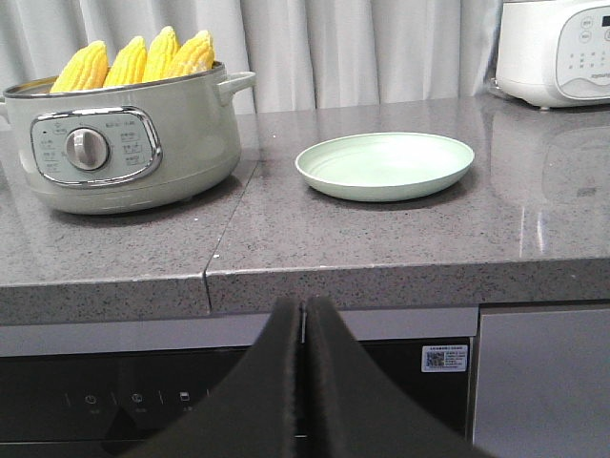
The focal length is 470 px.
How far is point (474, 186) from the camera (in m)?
0.503
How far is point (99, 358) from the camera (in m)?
0.442
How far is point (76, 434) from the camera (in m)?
0.485
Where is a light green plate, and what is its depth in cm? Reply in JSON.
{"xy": [383, 165], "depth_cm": 56.8}
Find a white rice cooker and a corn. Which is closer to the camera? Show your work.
White rice cooker: pixel (558, 49), depth ~ 69.4 cm
Corn: pixel (134, 62), depth ~ 60.0 cm
Depths: 60.0 < 69.4
Closer: corn
